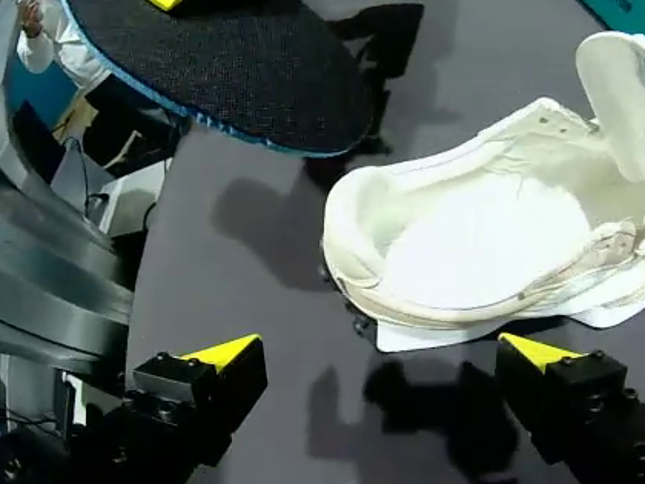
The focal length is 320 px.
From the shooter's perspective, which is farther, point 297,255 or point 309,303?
point 297,255

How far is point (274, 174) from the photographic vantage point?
31.3 centimetres

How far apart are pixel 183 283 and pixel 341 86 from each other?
251 mm

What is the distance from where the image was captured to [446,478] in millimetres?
159

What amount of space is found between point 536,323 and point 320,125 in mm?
181

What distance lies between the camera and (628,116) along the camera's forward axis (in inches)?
3.25

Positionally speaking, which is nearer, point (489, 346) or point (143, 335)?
point (489, 346)

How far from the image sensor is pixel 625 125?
0.290 feet

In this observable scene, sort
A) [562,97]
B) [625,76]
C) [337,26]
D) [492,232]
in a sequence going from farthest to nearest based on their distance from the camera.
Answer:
1. [337,26]
2. [562,97]
3. [492,232]
4. [625,76]

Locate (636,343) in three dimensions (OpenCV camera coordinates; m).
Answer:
(0.208, 0.076, 0.136)

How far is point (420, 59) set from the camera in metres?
0.314

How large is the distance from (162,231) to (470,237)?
0.322m

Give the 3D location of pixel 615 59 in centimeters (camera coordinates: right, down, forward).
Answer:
(10.1, -6.6, 6.6)

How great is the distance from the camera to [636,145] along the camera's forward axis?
91mm

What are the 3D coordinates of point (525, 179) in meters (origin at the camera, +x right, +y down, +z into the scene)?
(0.118, -0.037, 0.162)

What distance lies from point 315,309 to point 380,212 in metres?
0.112

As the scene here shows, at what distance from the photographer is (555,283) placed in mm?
105

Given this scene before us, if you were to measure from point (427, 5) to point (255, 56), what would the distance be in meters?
0.413

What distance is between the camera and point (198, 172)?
362 mm

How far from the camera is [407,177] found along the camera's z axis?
16.0 centimetres

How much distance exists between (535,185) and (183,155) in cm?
39.5

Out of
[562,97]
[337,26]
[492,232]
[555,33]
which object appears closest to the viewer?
[492,232]
